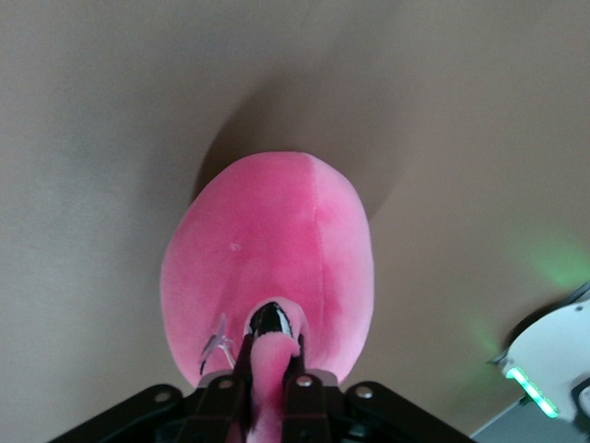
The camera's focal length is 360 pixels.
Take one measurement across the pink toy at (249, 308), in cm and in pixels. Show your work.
Actual span ≈ 14.5 cm
Edges: (184, 374), (358, 199)
Apparent span = √((358 - 184)² + (374 - 199)²) = 247 px
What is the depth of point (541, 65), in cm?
28.7
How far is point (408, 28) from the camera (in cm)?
24.6
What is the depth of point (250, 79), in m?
0.24
